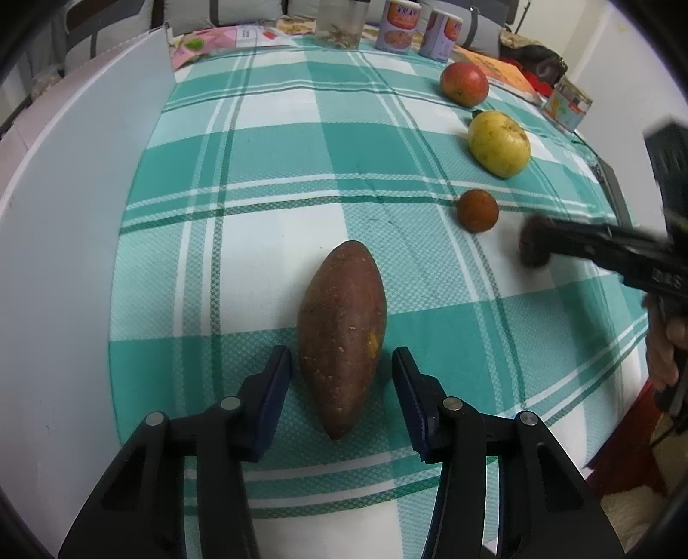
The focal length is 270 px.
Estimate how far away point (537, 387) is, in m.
0.131
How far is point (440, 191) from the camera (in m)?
0.186
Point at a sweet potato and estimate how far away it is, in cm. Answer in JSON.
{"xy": [341, 333], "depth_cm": 10.0}
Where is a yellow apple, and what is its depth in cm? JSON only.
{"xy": [499, 143], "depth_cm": 17.9}
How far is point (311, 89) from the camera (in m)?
0.233
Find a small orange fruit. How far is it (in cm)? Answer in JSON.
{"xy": [477, 211], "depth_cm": 16.0}
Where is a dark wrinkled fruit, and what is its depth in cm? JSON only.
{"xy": [531, 249], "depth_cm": 14.7}
